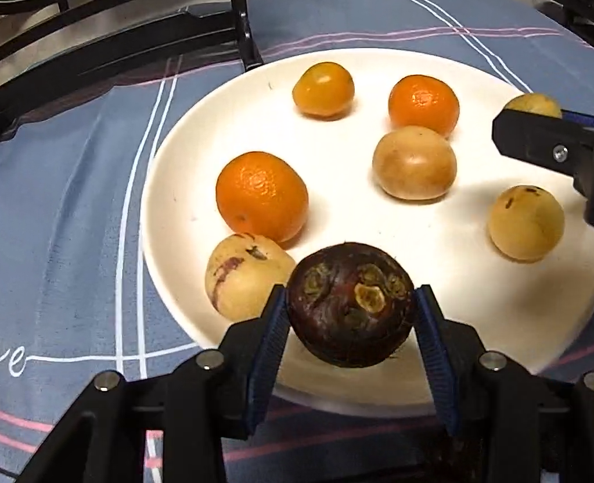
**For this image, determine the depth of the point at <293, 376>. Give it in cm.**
12.1 centimeters

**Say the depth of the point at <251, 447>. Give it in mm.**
129 millimeters

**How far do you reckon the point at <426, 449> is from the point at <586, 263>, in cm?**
11.4 centimeters

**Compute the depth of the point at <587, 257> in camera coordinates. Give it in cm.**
13.2 centimeters

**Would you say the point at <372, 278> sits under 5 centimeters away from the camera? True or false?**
false

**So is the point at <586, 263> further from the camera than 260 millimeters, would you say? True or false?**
false

